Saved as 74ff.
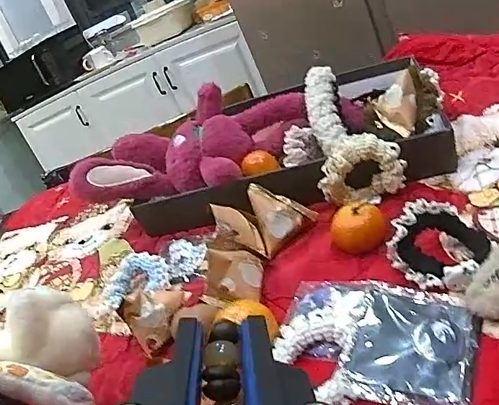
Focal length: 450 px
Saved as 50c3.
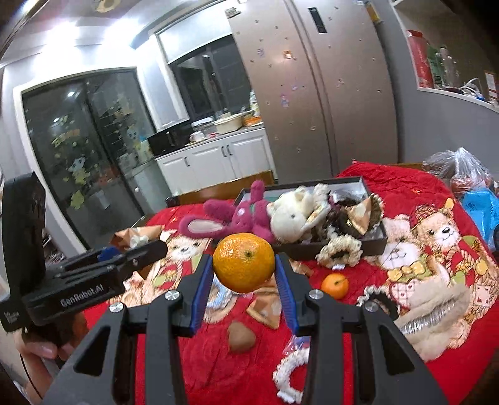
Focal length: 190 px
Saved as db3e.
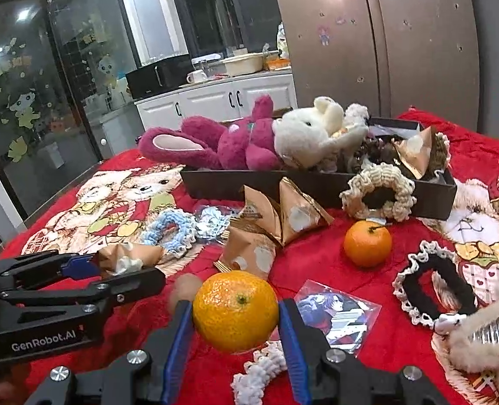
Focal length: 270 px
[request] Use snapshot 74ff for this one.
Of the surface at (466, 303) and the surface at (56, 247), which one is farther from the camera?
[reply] surface at (56, 247)
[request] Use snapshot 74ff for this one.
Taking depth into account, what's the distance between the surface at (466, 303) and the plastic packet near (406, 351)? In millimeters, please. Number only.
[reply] 50
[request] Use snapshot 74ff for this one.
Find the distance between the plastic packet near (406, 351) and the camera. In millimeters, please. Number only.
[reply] 216
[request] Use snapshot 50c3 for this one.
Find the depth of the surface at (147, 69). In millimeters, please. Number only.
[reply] 1715
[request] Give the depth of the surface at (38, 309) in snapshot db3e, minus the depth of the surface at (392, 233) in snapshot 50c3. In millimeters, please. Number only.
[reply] -182
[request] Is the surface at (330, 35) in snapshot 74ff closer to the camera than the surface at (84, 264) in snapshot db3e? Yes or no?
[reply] No.
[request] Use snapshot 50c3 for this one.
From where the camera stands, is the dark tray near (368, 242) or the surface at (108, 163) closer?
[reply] dark tray near (368, 242)
